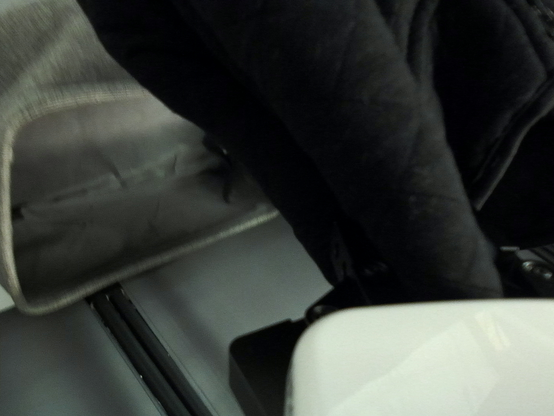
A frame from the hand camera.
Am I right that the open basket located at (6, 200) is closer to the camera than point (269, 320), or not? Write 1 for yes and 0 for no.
1

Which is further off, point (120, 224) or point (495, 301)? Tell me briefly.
Point (120, 224), I'd say.

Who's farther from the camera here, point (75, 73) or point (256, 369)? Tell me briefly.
Point (75, 73), by depth.

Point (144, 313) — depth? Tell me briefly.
Looks like 522 mm.

